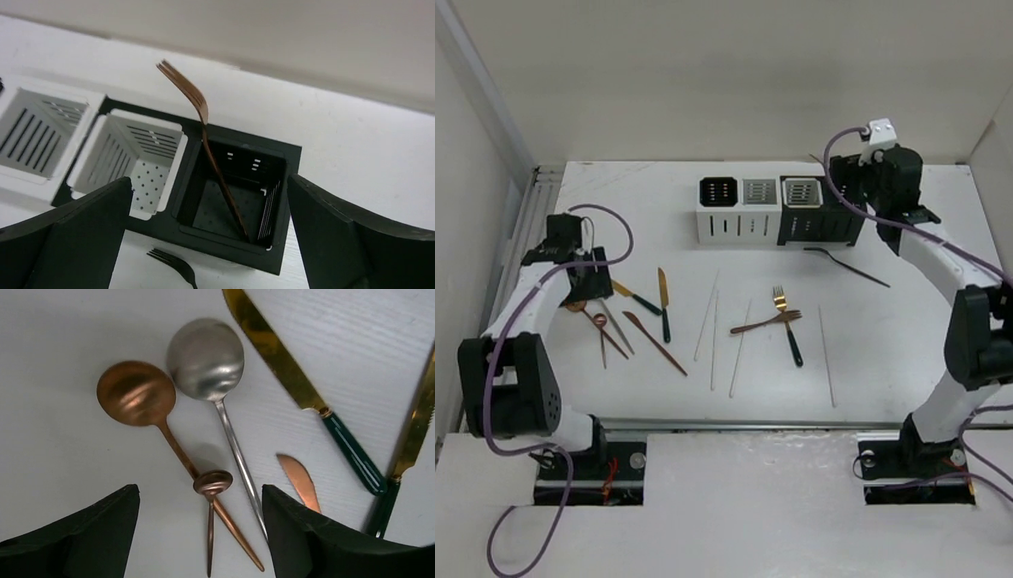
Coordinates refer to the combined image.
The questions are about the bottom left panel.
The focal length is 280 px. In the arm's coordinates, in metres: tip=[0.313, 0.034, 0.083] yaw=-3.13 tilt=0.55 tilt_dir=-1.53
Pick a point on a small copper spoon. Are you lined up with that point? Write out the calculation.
Small copper spoon: at (213, 482)
Where the gripper would land: (203, 451)
Error right in the picture: about 0.008 m
Error up in the picture: about -0.018 m
Picture right, in the arm's axes = (cos(yaw), sin(yaw)) = (cos(-3.13), sin(-3.13)) = (-1.000, -0.012)
Picture up, in the arm's axes = (-sin(yaw), cos(yaw)) = (0.012, -1.000)
Move = error right * picture right + error up * picture up = 0.008 * (-1.000, -0.012) + (-0.018) * (0.012, -1.000) = (-0.008, 0.018) m
Goal = tip + move = (0.313, 0.034) + (-0.008, 0.018) = (0.305, 0.052) m
Distance to move = sqrt((-0.008)^2 + 0.018^2) = 0.01970 m
Lined up (within 0.02 m)? 0.01970 < 0.02, so yes
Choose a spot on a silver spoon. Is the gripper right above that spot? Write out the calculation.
Silver spoon: at (206, 358)
Where the gripper would land: (203, 451)
Error right in the picture: about 0.004 m
Error up in the picture: about 0.066 m
Picture right, in the arm's axes = (cos(yaw), sin(yaw)) = (cos(-3.13), sin(-3.13)) = (-1.000, -0.012)
Picture up, in the arm's axes = (-sin(yaw), cos(yaw)) = (0.012, -1.000)
Move = error right * picture right + error up * picture up = 0.004 * (-1.000, -0.012) + 0.066 * (0.012, -1.000) = (-0.003, -0.066) m
Goal = tip + move = (0.313, 0.034) + (-0.003, -0.066) = (0.310, -0.032) m
Distance to move = sqrt((-0.003)^2 + (-0.066)^2) = 0.066 m
Lined up (within 0.02 m)? 0.066 >= 0.02, so no
